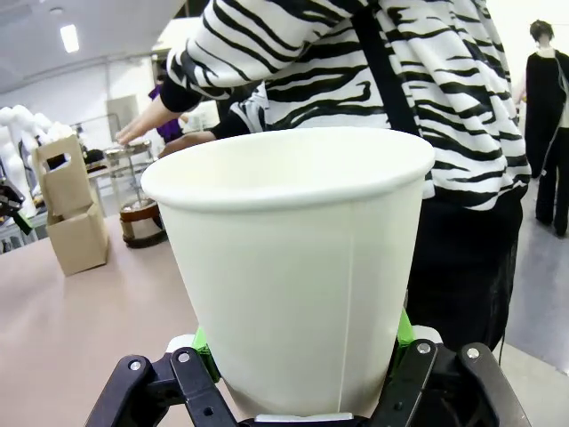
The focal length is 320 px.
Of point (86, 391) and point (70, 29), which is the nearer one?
point (86, 391)

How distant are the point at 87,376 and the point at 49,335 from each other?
117 millimetres

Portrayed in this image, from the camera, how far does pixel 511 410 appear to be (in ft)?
0.204

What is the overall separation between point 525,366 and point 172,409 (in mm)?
1391

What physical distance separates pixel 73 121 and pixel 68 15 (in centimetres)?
301.9

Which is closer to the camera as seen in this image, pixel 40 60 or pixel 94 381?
pixel 94 381

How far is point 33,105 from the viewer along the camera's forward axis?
4464mm

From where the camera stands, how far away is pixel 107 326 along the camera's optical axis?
324 mm

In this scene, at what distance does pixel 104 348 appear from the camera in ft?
0.936

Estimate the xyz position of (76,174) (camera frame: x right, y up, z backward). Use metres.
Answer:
(-0.382, 0.084, -0.502)

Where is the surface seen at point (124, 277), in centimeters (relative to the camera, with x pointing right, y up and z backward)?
(-23.9, -8.4, -43.5)

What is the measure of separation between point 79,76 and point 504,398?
266.92 inches

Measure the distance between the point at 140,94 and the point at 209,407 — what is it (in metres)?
6.608

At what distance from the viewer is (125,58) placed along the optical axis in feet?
17.023

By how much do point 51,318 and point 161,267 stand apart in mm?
184

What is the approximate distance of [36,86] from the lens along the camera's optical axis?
439.1 centimetres

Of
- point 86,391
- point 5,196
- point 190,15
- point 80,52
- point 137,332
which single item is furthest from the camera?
point 190,15

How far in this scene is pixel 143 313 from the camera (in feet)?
1.124

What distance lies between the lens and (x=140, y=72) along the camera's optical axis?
5419 mm

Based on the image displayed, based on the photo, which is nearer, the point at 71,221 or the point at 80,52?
the point at 71,221

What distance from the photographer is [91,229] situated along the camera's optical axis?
1.525ft

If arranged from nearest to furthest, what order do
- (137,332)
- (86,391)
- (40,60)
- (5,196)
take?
(86,391) < (137,332) < (5,196) < (40,60)

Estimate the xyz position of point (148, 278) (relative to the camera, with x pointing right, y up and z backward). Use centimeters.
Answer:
(-19.1, -8.2, -42.3)
